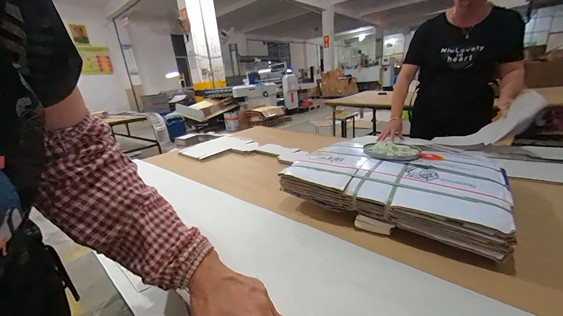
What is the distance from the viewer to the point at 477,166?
0.636 meters

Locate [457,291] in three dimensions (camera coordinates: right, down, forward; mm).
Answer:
(288, 218, 388)

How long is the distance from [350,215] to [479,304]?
272 millimetres

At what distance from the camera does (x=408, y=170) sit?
2.069 feet

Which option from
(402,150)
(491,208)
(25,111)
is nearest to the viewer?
(25,111)

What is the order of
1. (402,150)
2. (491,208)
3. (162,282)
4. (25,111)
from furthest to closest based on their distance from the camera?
(402,150)
(491,208)
(162,282)
(25,111)

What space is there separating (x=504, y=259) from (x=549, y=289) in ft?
0.207

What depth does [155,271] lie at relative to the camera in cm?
26.5

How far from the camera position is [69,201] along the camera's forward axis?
265 millimetres

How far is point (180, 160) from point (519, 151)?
1.547 meters

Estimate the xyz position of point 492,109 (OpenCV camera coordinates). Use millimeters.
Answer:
(1106, -252, 1247)

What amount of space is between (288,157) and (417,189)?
712 mm

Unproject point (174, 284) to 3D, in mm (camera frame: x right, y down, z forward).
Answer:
(-123, 145, 272)

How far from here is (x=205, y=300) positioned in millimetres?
260

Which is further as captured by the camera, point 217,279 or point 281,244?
point 281,244

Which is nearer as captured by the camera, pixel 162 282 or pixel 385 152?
pixel 162 282

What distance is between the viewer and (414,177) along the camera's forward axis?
59.3cm

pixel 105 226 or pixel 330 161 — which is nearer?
pixel 105 226

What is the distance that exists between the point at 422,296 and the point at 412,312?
1.44 inches

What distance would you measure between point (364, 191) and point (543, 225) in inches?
17.54

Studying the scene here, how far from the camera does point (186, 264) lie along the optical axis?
0.271 meters

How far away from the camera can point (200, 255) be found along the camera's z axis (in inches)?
11.09

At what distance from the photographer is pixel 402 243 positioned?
20.25 inches
